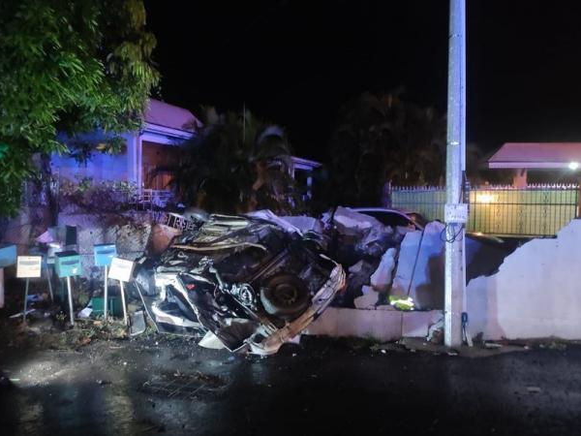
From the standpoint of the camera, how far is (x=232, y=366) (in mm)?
7008

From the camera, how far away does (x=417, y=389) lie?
6104mm

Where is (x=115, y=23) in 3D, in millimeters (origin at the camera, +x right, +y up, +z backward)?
(-2508, 2785, -7775)

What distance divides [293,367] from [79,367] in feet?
9.05

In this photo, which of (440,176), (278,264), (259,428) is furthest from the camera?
(440,176)

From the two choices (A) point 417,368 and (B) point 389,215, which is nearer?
(A) point 417,368

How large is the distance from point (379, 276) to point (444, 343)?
1.62 metres

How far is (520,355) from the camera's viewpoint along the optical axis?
741 centimetres

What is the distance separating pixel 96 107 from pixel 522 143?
58.8 ft

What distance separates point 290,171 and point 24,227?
7871 mm

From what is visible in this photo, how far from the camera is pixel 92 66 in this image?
6826 mm

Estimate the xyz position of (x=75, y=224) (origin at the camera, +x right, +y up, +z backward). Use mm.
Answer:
(-4354, -127, -10928)

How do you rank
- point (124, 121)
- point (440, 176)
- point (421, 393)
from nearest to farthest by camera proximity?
point (421, 393) → point (124, 121) → point (440, 176)

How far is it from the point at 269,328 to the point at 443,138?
17284 millimetres

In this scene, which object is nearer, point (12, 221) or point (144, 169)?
point (12, 221)

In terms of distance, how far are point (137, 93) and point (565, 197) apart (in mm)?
10301

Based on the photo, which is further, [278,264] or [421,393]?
[278,264]

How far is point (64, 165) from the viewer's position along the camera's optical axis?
46.5 ft

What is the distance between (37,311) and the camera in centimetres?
920

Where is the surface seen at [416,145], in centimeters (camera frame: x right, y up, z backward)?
(511, 292, -2232)

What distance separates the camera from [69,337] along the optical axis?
27.0 ft

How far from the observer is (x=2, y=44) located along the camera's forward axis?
587cm

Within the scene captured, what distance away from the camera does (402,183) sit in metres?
22.2
